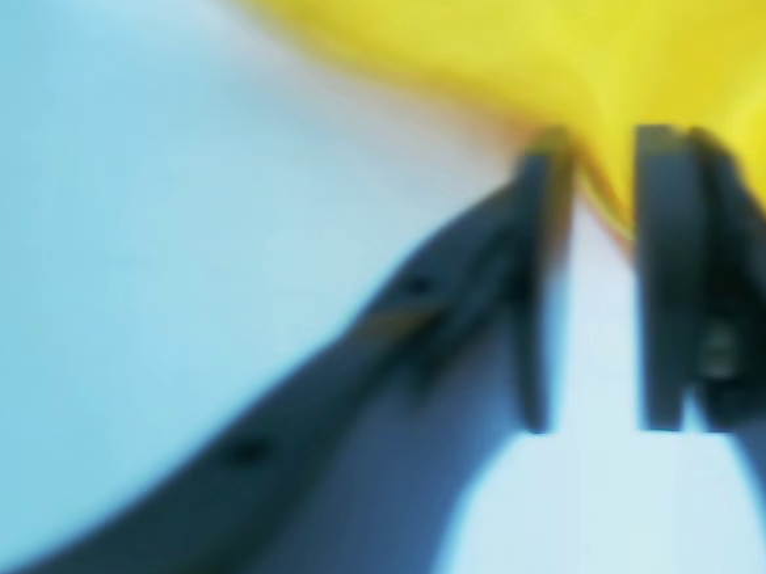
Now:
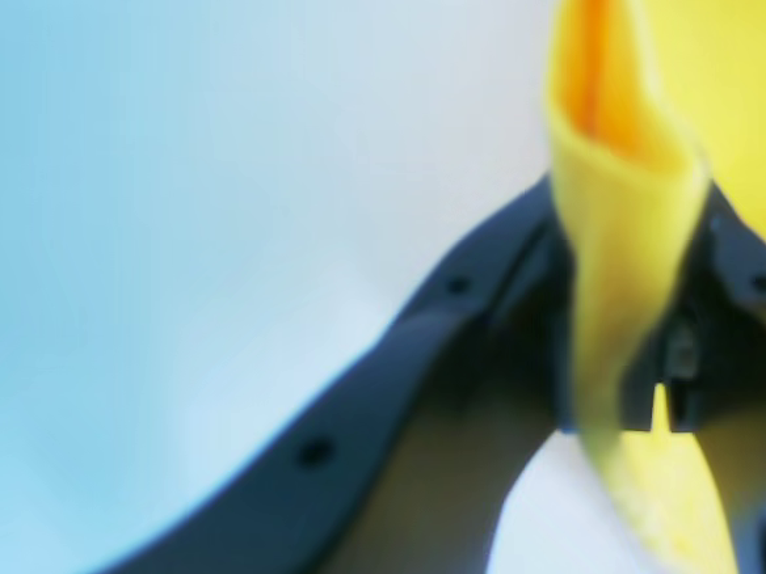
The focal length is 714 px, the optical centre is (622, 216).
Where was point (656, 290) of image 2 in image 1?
moved
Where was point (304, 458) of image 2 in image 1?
on the gripper
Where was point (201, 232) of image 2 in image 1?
out of view
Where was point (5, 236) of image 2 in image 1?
out of view
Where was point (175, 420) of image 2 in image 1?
[183, 40]
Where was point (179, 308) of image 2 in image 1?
out of view
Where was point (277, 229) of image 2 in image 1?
out of view
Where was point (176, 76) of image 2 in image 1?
out of view
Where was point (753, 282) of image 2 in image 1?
on the gripper
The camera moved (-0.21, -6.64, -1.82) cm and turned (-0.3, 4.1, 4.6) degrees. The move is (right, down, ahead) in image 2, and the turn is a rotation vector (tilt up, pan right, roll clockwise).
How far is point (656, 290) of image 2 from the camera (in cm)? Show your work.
In image 1: it moved, so can't triangulate
Estimated depth ≈ 9.6 cm
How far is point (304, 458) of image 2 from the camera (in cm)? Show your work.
In image 1: it moves with the camera, so can't triangulate
Estimated depth ≈ 6.0 cm
